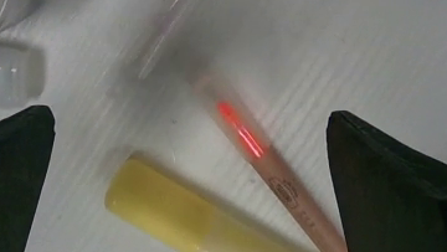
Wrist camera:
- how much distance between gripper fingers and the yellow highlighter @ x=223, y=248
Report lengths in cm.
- The fingertips are 7.4 cm from the yellow highlighter @ x=223, y=248.
